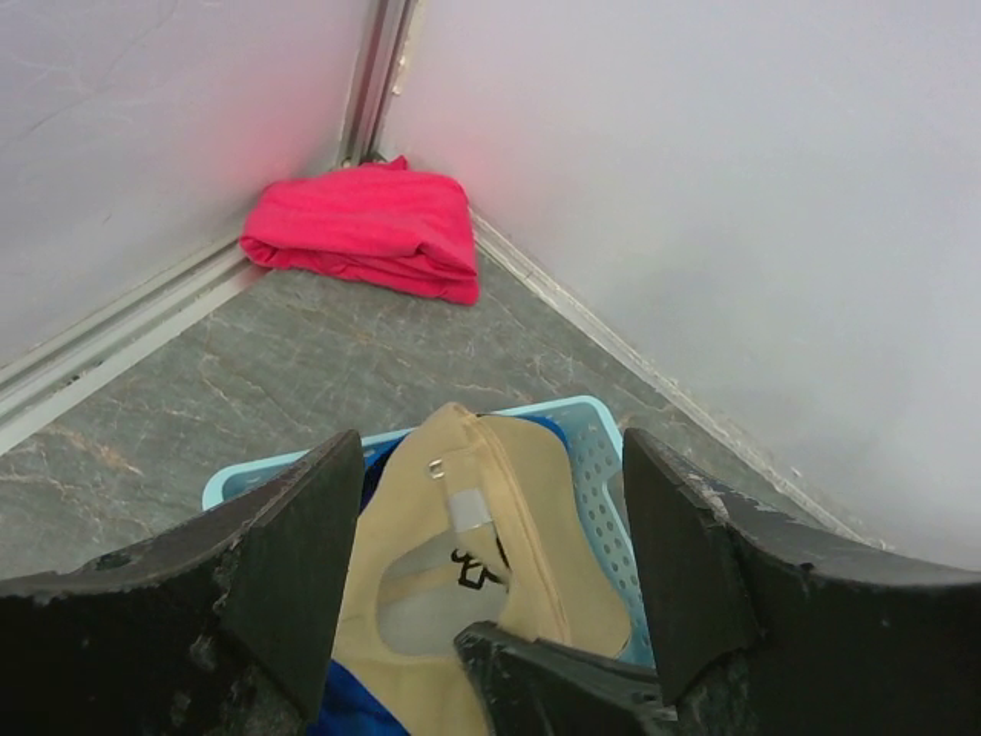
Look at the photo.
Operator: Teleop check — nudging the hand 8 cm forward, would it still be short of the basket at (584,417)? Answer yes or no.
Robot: yes
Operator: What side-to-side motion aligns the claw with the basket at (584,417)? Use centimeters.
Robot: 7.3 cm right
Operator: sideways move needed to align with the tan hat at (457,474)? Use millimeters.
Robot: 21 mm left
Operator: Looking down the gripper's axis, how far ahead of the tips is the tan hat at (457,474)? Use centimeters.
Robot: about 9.0 cm
